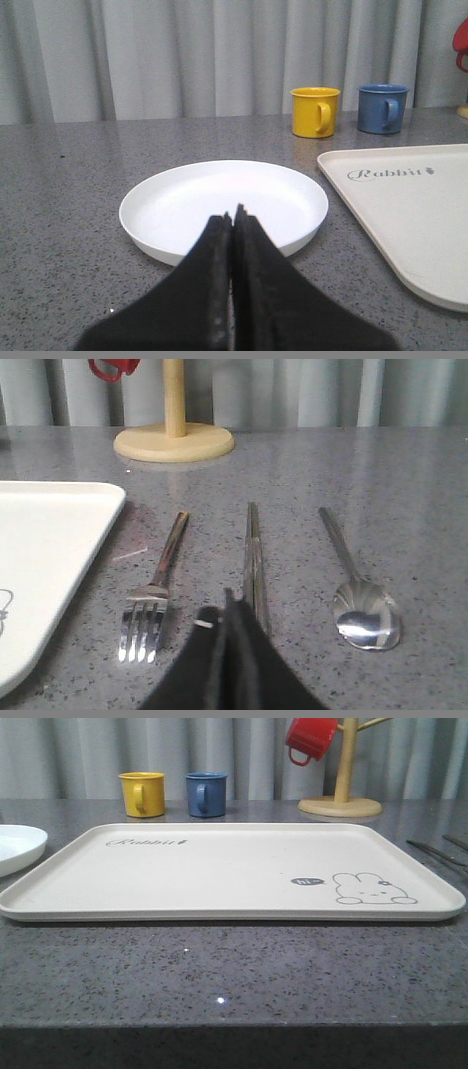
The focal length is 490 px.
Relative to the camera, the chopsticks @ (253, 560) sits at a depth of 13.5 inches.
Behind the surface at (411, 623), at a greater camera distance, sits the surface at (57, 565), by 1.9 inches.
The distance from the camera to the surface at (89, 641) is 10.4 inches.
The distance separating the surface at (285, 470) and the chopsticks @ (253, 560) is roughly 8.0 inches.
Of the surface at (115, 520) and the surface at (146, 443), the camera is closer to the surface at (115, 520).
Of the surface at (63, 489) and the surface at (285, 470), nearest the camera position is the surface at (63, 489).
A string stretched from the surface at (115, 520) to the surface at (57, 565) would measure 3.3 inches.
